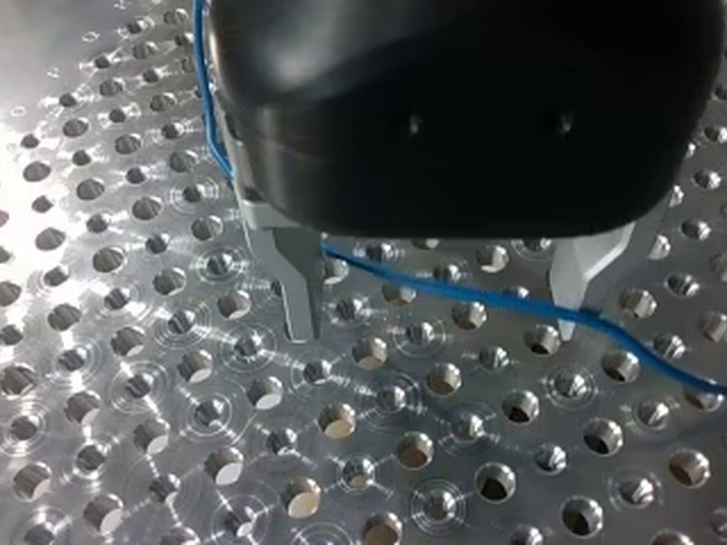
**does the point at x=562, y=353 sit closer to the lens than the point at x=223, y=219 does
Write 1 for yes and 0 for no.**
1

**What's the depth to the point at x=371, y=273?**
It's 0.191 metres away.

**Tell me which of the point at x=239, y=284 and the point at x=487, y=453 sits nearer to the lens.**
The point at x=487, y=453 is the nearer one.

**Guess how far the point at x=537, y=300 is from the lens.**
The depth is 0.182 metres.

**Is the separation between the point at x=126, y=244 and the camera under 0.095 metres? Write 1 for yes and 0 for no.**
0

